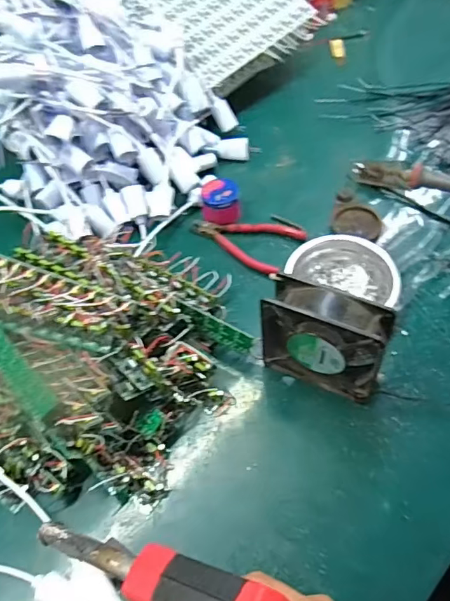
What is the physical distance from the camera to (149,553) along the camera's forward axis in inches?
9.62

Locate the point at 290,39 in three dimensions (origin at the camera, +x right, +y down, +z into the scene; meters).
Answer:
(0.106, -0.419, 0.800)

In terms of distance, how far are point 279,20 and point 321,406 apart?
648 mm

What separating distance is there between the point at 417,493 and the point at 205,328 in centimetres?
26.8

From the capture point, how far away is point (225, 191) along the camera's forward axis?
0.66 meters

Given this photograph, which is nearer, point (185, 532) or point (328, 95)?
point (185, 532)

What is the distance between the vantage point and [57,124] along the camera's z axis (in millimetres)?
618

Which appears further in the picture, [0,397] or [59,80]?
[59,80]

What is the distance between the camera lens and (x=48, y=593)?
390 mm

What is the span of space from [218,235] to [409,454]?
0.36 meters

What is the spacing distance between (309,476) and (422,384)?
0.527 ft

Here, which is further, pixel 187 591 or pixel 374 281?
pixel 374 281

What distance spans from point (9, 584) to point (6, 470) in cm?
10.0

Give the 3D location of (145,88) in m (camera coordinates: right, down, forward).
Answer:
(-0.111, -0.294, 0.694)

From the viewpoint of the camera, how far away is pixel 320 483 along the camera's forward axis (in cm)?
44.9

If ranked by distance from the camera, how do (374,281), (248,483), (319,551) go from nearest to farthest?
(319,551) < (248,483) < (374,281)

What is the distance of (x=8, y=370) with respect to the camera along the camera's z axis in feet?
1.55

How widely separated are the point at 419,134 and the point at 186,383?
52.6 centimetres

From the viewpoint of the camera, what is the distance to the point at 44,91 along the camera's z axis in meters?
0.64

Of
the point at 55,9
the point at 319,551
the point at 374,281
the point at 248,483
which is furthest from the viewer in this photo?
the point at 55,9

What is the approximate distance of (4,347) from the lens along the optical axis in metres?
0.49

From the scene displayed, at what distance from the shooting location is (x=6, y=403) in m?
0.46

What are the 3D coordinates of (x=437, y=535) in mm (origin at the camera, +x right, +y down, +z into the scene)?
(187, 206, 402)
